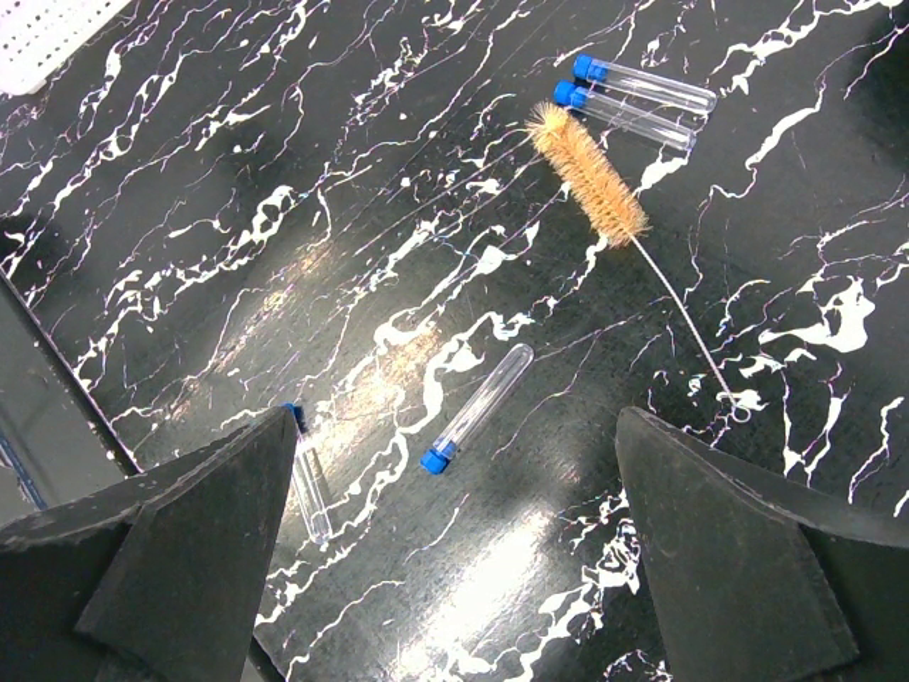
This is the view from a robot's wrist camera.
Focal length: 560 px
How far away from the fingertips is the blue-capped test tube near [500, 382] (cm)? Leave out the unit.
16.7
